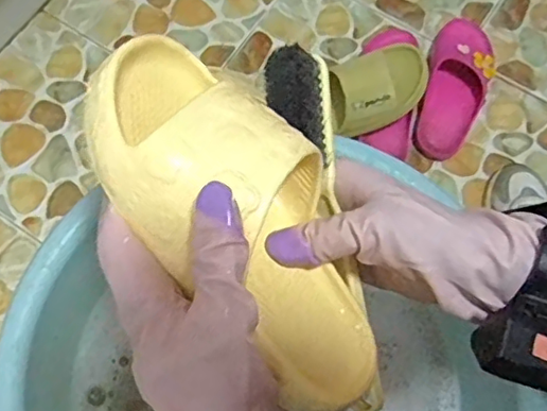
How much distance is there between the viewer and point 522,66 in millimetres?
972

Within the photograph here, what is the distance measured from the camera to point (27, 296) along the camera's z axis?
499mm

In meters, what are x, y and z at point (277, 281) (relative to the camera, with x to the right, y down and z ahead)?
(0.002, 0.044, 0.359)

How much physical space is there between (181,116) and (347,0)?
76.6 cm

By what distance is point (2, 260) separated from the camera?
2.725 ft

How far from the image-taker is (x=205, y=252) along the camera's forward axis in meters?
0.286

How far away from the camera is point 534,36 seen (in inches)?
38.94

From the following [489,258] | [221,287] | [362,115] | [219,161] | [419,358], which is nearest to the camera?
[221,287]

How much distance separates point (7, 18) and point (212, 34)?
1.041 feet

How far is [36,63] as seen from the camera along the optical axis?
0.939 meters

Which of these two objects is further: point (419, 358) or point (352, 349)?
point (419, 358)

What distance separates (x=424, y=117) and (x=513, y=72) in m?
0.175

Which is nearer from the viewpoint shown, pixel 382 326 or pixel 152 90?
pixel 152 90

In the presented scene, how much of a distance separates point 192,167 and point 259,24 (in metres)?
0.738

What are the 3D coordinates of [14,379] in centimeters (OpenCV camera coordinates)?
(-20.6, 13.8, 47.7)

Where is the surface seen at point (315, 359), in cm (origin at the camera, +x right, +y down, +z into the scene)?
(2.3, 8.7, 34.9)

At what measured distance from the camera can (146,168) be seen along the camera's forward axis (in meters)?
0.306

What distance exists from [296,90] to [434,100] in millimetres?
577

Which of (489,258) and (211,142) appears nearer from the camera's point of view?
(211,142)

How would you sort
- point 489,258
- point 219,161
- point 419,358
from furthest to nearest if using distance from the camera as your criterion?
point 419,358 → point 489,258 → point 219,161

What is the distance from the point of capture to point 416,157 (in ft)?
2.963

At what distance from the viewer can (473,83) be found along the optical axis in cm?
92.3

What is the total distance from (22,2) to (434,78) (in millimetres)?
641
